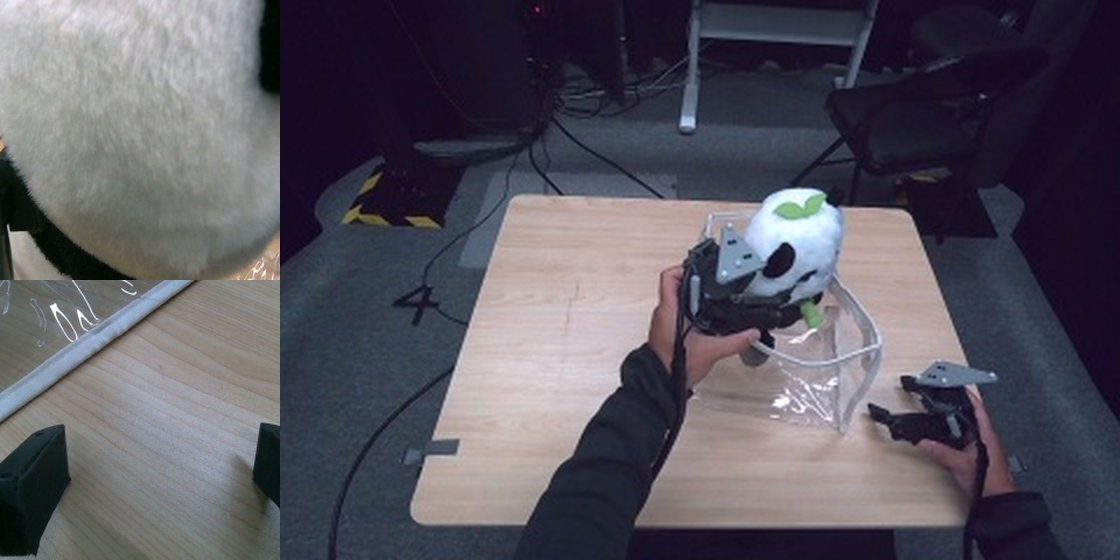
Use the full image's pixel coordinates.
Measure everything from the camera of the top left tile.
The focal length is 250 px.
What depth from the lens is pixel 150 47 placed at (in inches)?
1.79

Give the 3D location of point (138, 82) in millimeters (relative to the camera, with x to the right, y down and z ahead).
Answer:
(0, -11, 47)

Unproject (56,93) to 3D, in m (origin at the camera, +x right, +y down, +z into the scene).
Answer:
(-0.017, -0.009, 0.051)

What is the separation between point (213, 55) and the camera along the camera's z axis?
4.6 cm

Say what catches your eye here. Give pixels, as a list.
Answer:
- white fur (145, 134)

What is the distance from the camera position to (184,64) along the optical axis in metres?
0.046

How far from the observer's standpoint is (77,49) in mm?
46

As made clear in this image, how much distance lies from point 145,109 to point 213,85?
0.043 ft

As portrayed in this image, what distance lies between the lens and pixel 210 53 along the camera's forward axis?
0.046 m

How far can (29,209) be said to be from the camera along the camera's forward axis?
0.260 feet

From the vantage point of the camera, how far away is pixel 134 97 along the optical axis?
0.048 meters

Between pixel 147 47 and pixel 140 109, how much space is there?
0.011 m

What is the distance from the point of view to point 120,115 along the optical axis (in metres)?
0.049
